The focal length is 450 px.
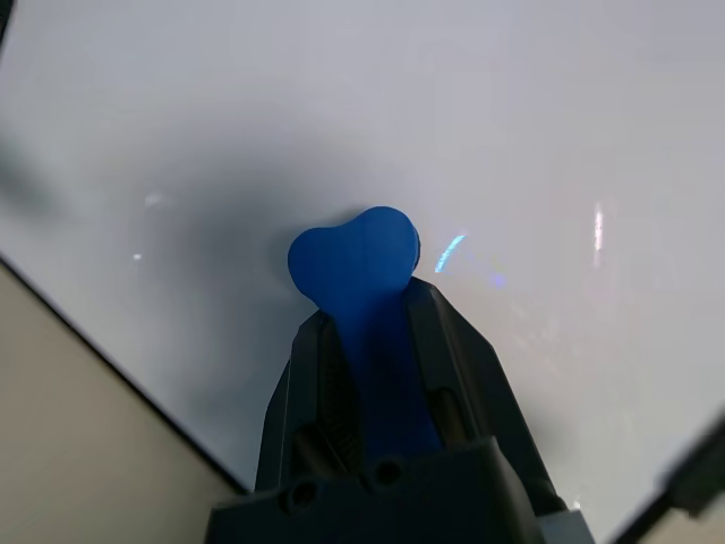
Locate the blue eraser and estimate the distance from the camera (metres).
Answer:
(357, 266), 0.119 metres

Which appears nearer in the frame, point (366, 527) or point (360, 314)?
point (366, 527)

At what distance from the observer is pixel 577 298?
0.480 feet

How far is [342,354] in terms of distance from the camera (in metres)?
0.119

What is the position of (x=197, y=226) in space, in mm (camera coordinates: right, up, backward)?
(-54, 16, -152)

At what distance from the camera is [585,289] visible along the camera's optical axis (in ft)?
0.476

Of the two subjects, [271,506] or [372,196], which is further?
[372,196]

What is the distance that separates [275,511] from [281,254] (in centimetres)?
9.6

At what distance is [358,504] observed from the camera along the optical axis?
0.061 m

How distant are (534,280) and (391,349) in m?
0.058

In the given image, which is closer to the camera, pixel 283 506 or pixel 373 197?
pixel 283 506

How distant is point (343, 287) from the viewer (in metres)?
0.119

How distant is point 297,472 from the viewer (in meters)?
0.082

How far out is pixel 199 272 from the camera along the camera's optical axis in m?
0.157

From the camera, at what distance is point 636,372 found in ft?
0.501

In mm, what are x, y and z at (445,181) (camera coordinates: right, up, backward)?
(28, 28, -139)

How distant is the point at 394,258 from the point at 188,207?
0.077 meters

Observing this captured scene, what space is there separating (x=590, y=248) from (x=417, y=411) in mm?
76

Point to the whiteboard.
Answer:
[543, 135]
